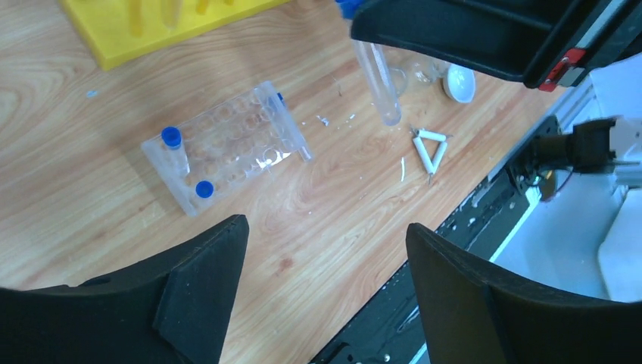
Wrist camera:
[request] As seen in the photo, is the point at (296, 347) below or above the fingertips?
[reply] Below
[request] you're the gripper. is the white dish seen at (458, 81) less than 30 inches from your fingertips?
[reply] Yes
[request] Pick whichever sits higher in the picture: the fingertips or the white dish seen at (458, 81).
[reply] The white dish seen at (458, 81)
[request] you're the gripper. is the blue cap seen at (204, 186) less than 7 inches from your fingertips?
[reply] Yes
